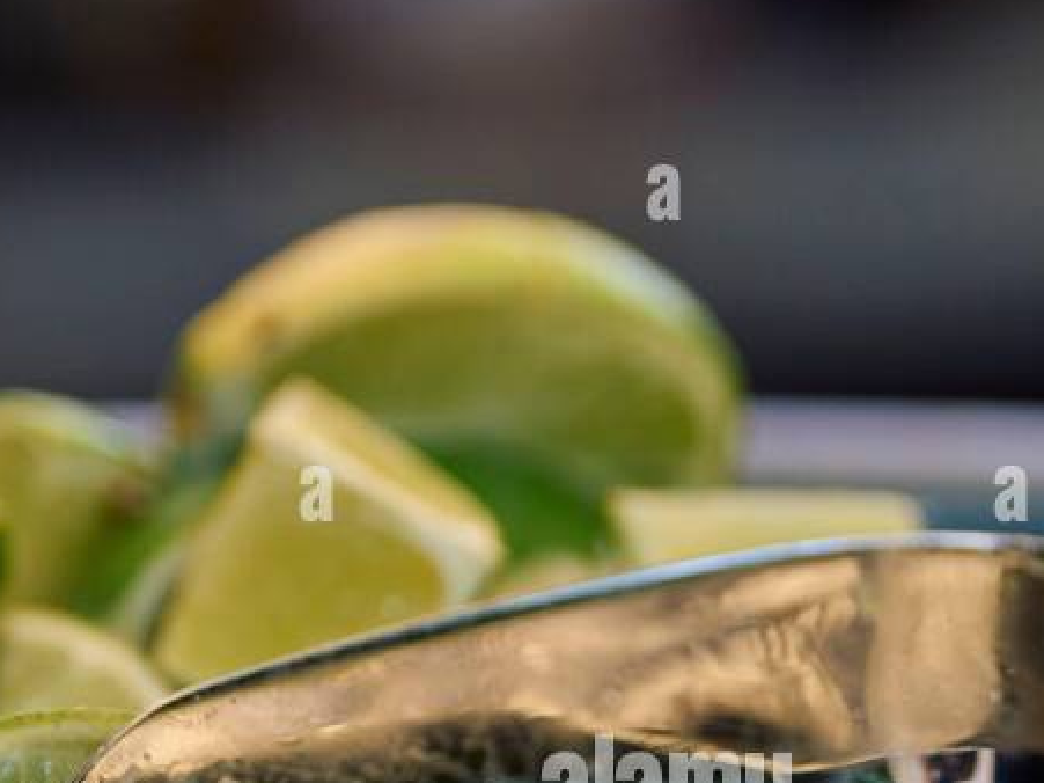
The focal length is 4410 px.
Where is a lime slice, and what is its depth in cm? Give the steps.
Position in the image: (482, 346)
Edge pixels: (197, 316), (734, 381)
Apparent size = sqrt((734 - 197)^2 + (381 - 316)^2) = 541 px
Physical size: about 5.8 cm
Depth = focal length * physical size / apparent size = 4410 * 5.8 / 541 = 47.3 cm
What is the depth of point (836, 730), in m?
0.40
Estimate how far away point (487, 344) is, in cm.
46.6
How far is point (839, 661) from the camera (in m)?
0.40
